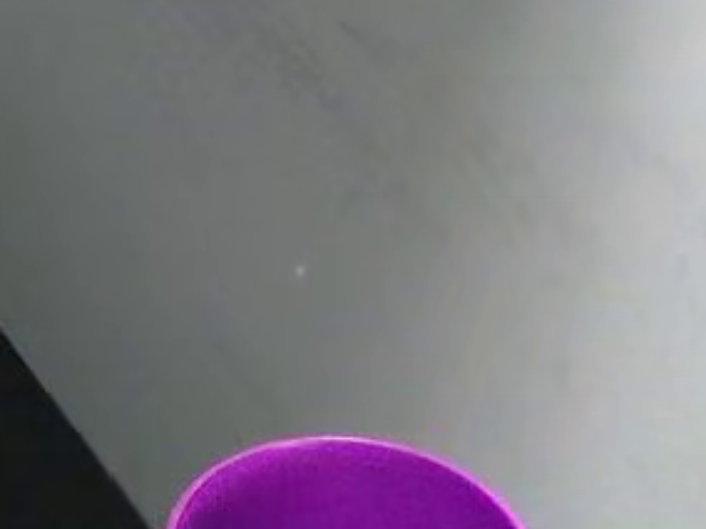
Report the depth value at the surface at (x=500, y=234). Answer in cm.
Answer:
70.4cm
Could you estimate how far the surface at (x=254, y=115) is from the camera, in cm?
Answer:
75.1cm
Distance from camera to the surface at (x=160, y=306) minus distance to the surface at (x=622, y=98): what is it, in cm?
Answer:
11.6cm
